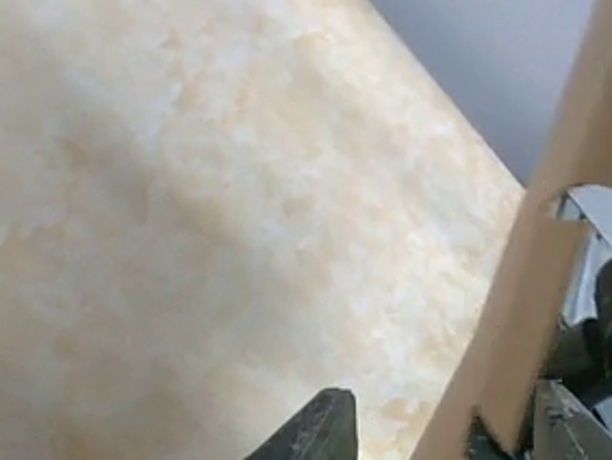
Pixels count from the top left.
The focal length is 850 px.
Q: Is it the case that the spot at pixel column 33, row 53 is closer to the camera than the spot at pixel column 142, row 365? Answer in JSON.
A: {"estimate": false}
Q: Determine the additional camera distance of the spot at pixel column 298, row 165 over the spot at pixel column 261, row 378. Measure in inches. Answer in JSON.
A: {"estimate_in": 5.1}
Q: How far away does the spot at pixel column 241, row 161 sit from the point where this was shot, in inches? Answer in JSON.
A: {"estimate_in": 21.7}
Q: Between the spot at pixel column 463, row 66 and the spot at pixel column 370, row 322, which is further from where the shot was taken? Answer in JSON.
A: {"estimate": "spot at pixel column 463, row 66"}
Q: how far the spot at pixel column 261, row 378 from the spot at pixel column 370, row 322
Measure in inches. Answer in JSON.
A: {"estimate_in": 4.5}
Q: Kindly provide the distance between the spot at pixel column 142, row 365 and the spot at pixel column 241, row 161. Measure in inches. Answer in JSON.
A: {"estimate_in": 7.0}
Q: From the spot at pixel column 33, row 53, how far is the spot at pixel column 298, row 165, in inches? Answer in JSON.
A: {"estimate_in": 7.2}
